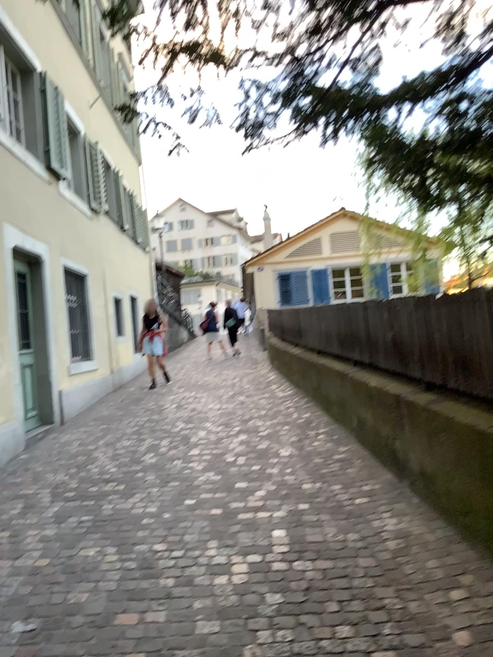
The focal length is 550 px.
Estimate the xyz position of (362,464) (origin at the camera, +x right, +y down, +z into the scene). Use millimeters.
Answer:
(959, 1177, 4500)

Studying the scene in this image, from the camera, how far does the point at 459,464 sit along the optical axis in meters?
3.00

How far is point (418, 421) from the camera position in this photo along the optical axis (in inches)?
145

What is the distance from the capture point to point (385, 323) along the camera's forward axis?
446 centimetres

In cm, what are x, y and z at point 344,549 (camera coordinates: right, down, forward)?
(54, 125, 300)

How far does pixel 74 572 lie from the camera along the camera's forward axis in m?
2.89

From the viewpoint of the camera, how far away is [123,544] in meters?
3.19

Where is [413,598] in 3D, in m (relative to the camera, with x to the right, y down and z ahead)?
(0.77, 1.26, 2.49)

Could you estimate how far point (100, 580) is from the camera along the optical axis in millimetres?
2791

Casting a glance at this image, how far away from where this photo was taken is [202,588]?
2.67m

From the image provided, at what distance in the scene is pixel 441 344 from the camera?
3391 millimetres

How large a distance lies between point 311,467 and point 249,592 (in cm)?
199

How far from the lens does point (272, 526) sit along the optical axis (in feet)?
11.0

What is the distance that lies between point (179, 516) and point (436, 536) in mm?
1589

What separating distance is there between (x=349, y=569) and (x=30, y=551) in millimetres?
1809
